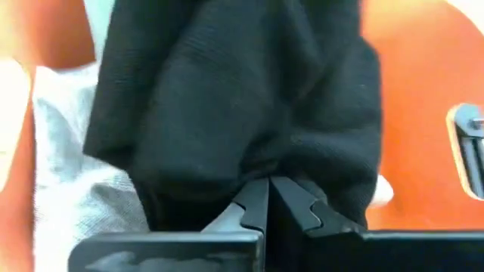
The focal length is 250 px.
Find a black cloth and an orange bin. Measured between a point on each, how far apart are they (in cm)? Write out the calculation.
Black cloth: at (237, 98), depth ≈ 8.7 cm
Orange bin: at (427, 41), depth ≈ 12.7 cm
Difference across the image ≈ 10.4 cm
Depth difference = 12.7 − 8.7 = 4.0 cm
Distance = √(difference across the image² + depth difference²) = √(10.4² + 4.0²) = 11.1 cm
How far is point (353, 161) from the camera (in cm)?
9.8
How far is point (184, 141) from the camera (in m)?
0.08
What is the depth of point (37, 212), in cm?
9.4
